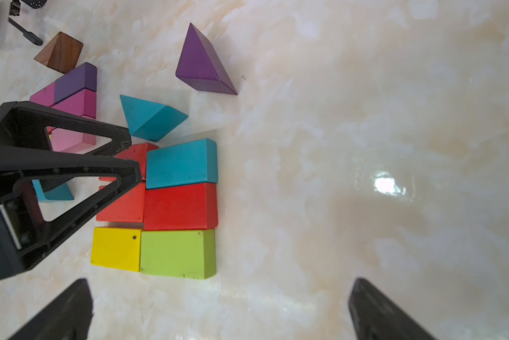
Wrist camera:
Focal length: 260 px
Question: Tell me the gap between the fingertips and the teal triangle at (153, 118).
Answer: 5.7 in

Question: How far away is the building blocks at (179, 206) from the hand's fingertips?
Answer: 4.2 in

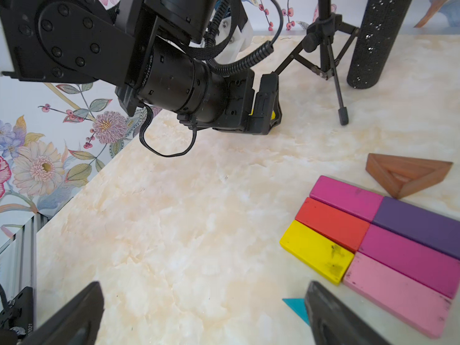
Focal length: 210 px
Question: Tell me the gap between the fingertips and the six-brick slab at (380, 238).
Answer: 7.3 in

